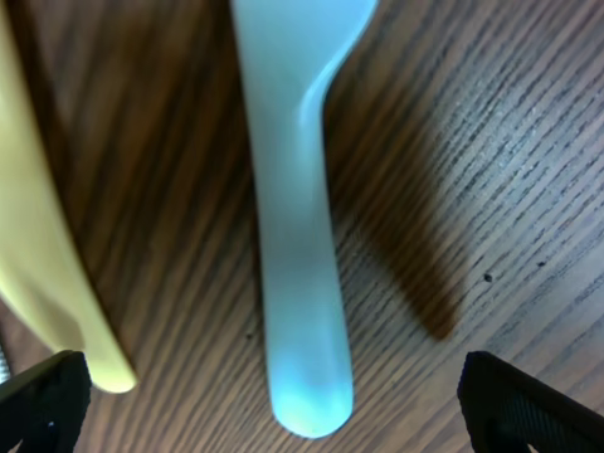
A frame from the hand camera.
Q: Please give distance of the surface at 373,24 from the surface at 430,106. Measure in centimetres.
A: 1.8 centimetres
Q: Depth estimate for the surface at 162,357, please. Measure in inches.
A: 4.2 inches
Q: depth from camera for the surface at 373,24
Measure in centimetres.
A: 6.9 centimetres
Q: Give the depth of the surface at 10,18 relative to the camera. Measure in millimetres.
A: 64 millimetres
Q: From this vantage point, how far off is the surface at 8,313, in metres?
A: 0.098 metres
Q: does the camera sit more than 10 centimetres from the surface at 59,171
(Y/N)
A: N
